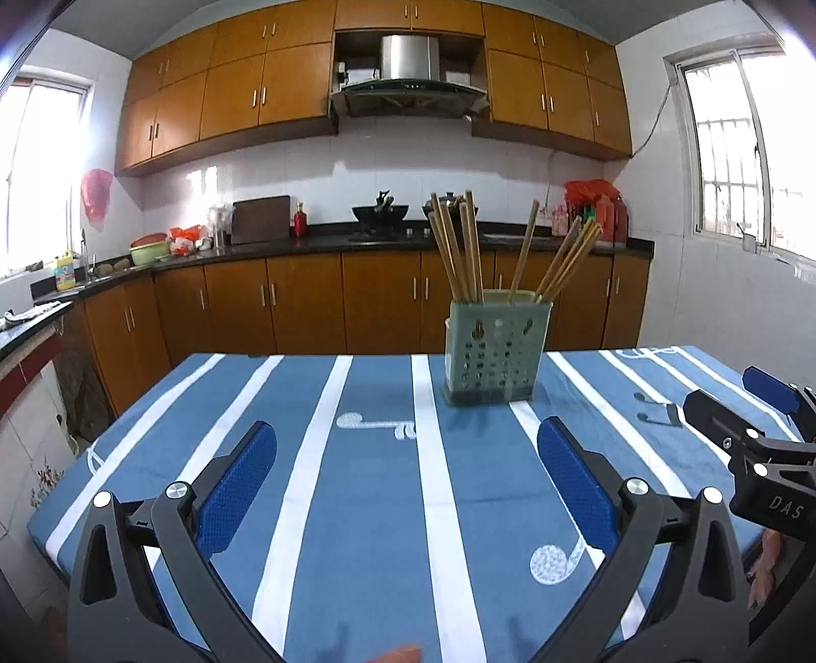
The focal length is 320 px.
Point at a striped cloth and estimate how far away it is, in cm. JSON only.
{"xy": [401, 518], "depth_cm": 23.9}
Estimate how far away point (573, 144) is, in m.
1.640
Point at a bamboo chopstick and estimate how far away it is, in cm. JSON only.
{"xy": [446, 252], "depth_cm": 31.9}
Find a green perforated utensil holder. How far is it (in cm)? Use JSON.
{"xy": [494, 341], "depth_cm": 38.2}
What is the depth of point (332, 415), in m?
0.390
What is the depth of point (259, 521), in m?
0.220
